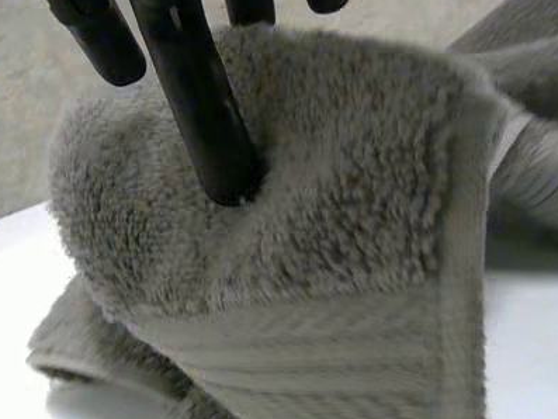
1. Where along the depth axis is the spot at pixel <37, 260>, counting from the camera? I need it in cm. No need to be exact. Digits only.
46
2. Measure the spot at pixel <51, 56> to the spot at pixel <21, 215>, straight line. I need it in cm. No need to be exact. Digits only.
18
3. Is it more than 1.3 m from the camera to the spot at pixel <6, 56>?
no
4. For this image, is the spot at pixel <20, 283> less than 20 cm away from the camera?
no
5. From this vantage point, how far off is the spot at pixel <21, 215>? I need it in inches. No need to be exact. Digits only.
25
